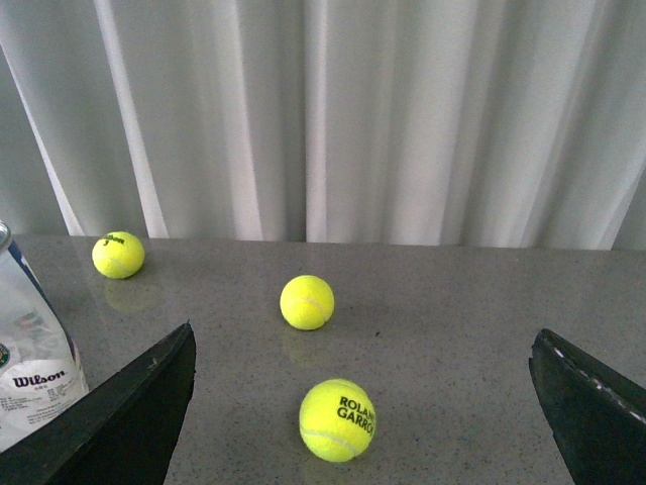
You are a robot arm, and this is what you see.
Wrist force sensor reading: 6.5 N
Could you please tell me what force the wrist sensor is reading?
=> The wrist force sensor is reading 6.5 N.
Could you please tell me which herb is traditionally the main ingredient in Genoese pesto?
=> Basil
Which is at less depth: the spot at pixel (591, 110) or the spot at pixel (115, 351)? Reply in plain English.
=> The spot at pixel (115, 351) is closer.
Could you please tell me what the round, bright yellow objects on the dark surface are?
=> They are tennis balls.
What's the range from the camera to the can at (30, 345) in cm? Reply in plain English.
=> I'd say 27.9 cm.
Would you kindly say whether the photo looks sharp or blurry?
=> The photo looks sharp, with the scene clearly in focus.
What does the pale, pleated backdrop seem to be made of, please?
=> It seems to be made of fabric, like a curtain.
